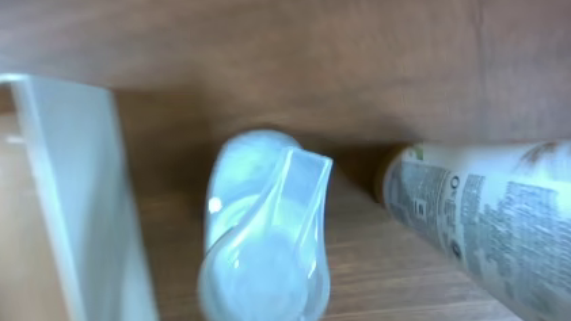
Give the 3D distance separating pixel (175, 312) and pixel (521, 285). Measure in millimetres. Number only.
214
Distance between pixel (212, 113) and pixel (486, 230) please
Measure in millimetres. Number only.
173
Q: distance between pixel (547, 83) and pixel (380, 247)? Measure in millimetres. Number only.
136
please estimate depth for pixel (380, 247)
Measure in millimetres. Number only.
287
